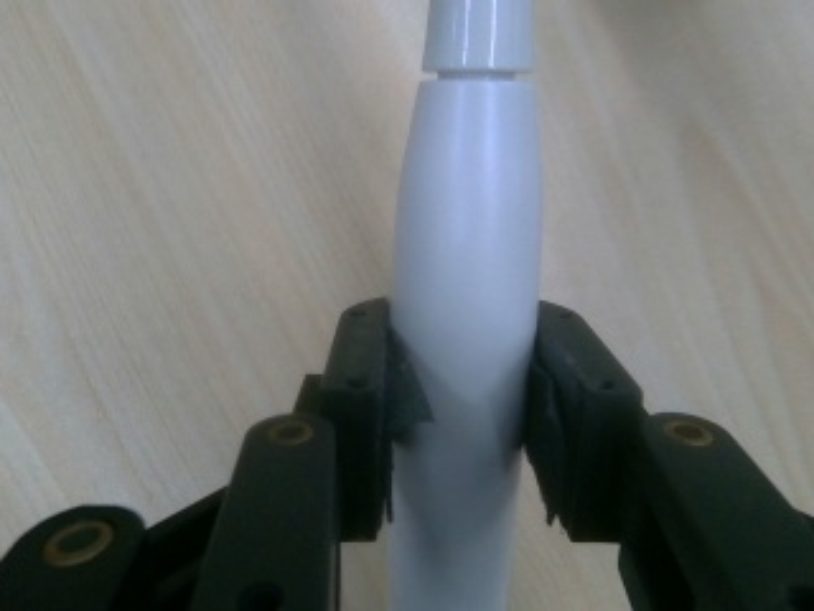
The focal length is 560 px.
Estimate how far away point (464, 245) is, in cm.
8.1
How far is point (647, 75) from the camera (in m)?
0.16
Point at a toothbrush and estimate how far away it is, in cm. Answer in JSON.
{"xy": [469, 197], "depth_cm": 8.0}
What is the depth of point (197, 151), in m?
0.15
